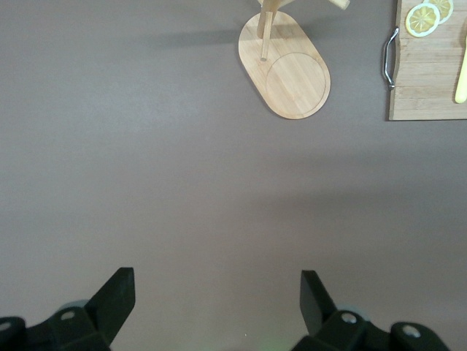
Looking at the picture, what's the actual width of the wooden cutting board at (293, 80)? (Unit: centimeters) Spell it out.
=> Fourteen centimetres.
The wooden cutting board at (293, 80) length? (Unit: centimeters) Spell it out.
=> Twenty-two centimetres.
